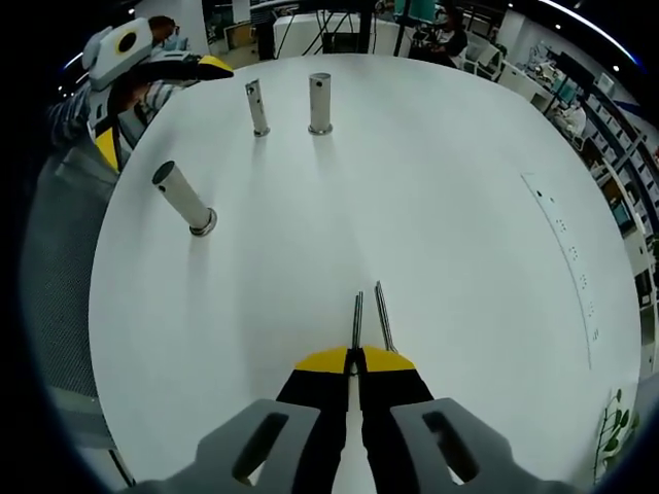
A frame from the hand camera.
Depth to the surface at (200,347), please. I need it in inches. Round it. approximately 4 inches
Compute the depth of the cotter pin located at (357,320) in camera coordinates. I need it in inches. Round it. approximately 5 inches
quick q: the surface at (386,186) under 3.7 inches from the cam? no
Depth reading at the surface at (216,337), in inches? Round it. approximately 5 inches
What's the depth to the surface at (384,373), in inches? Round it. approximately 3 inches
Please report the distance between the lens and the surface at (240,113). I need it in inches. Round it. approximately 9 inches
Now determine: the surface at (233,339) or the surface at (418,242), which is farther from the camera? the surface at (418,242)
